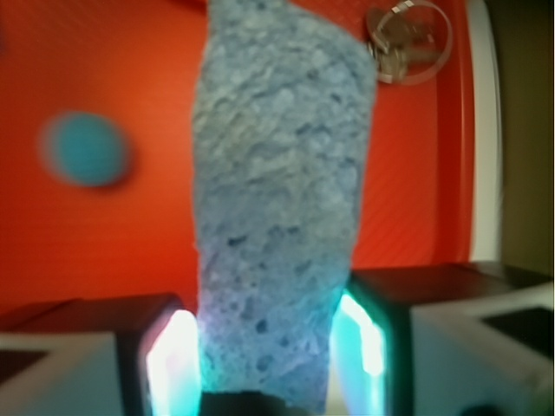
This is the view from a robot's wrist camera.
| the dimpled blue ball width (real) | 48 mm. |
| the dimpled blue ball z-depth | 163 mm. |
